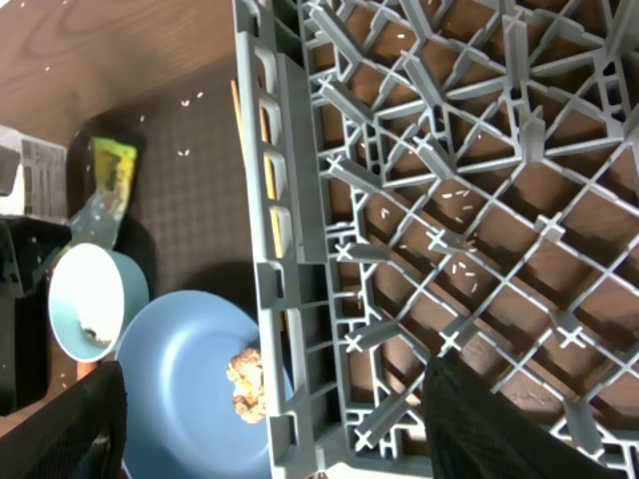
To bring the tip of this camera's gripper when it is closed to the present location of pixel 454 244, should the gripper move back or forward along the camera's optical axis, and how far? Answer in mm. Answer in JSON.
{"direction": "forward", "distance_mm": 203}

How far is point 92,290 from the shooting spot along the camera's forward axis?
17.68 inches

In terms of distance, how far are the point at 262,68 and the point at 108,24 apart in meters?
0.313

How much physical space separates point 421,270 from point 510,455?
0.839 feet

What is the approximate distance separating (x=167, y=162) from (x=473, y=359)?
33.7cm

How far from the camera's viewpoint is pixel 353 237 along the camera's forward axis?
1.113ft

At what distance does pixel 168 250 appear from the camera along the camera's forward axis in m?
0.430

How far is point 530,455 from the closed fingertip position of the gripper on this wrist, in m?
0.049

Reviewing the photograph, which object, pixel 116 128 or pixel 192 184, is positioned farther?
pixel 116 128

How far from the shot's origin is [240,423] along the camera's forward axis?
380 mm

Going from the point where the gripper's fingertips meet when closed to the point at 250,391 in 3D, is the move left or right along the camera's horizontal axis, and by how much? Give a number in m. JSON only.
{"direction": "left", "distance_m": 0.048}

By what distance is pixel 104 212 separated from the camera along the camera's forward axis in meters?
0.475

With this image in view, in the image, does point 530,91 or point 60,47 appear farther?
point 60,47

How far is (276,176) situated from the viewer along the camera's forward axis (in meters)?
0.307

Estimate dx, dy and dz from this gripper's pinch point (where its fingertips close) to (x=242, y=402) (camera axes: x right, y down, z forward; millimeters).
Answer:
(-56, 104, 266)

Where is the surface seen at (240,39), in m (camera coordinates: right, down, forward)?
(-0.054, -0.136, 0.287)

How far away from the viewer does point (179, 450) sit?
400mm

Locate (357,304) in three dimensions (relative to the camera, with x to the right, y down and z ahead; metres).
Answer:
(0.028, 0.050, 0.337)

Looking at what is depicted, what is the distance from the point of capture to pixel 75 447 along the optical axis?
76 millimetres

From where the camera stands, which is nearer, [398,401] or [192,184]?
[398,401]

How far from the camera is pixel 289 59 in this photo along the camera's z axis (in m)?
0.336

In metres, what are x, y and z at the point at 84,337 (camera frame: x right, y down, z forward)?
(-0.253, 0.106, 0.442)

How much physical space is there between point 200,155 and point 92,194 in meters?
0.168

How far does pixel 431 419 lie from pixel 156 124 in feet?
1.423

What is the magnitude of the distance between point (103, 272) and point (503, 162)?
0.389 metres

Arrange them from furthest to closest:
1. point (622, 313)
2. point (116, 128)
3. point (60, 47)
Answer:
point (60, 47)
point (116, 128)
point (622, 313)

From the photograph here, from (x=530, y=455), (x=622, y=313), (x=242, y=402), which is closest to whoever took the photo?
(x=530, y=455)
